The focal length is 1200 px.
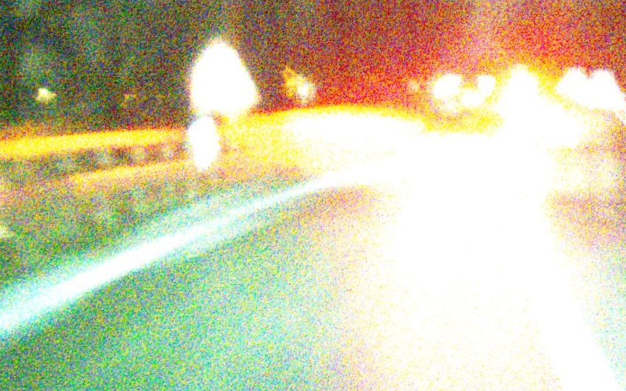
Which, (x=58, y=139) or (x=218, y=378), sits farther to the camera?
(x=58, y=139)

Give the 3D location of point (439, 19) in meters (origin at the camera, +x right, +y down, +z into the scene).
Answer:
(2.62, -3.48, 24.62)

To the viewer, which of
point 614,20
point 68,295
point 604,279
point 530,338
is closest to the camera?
point 530,338

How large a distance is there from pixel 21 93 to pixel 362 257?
48.7 feet

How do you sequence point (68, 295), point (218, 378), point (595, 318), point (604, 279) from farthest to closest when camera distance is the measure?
point (604, 279)
point (68, 295)
point (595, 318)
point (218, 378)

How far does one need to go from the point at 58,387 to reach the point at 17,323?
2173mm

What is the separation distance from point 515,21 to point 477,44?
919 millimetres

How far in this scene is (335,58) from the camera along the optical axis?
24982 millimetres

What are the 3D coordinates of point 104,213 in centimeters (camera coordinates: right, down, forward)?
(-255, 20, 1514)

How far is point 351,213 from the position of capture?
16853 mm

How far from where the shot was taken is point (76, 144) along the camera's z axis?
13454 millimetres

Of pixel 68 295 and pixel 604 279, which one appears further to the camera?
pixel 604 279

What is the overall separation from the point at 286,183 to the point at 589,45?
22.4ft

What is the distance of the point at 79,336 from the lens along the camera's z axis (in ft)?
26.9

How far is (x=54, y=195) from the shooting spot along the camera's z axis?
41.4ft

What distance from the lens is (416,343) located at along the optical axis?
794 centimetres

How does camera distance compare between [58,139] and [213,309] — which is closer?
[213,309]

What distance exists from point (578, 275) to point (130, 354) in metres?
5.00

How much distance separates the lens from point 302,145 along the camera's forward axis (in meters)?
25.2

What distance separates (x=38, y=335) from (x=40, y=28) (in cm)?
1777

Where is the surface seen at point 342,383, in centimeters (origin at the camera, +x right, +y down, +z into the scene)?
(17, 102, 693)

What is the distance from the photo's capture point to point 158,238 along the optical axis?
1348 centimetres

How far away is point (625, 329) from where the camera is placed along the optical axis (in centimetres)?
844
